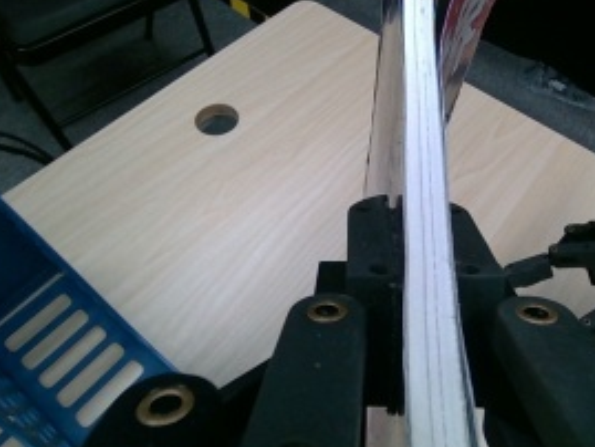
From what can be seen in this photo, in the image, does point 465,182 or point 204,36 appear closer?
point 465,182

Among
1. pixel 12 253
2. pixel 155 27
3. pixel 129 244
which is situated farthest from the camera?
pixel 155 27

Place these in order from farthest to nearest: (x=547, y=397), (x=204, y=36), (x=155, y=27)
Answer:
1. (x=155, y=27)
2. (x=204, y=36)
3. (x=547, y=397)

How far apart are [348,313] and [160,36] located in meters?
1.737

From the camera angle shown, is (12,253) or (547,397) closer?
(547,397)

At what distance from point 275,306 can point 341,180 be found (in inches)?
6.14

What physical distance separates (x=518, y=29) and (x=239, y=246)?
4.225 feet

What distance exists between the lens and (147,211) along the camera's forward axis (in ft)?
1.666

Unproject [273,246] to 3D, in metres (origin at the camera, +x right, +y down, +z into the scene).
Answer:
(-0.022, 0.023, 0.478)

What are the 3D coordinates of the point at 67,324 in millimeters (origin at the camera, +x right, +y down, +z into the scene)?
(-197, 87, 449)

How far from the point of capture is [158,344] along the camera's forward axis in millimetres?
434

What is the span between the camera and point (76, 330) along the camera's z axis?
1.454ft

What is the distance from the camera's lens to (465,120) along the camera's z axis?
1.803 feet

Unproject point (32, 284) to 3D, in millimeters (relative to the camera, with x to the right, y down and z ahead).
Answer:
(-232, 54, 462)

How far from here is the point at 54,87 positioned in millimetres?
1526

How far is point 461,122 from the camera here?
549mm

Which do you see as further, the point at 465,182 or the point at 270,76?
the point at 270,76

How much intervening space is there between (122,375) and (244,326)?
10.4 centimetres

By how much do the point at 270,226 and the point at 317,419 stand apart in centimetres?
43.6

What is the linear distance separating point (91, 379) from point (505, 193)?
428 millimetres

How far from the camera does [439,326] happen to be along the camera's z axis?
6.7cm

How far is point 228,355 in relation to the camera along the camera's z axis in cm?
42.5

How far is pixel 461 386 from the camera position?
0.202 ft
